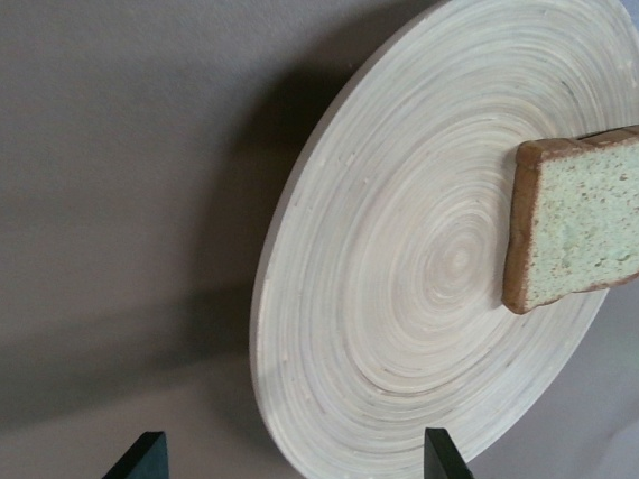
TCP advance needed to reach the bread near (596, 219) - 119 mm
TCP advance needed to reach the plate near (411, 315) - 107 mm
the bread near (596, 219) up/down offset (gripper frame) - 87 mm up
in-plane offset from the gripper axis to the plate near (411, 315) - 64 mm right, 27 mm up
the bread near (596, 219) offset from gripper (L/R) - 183 mm right
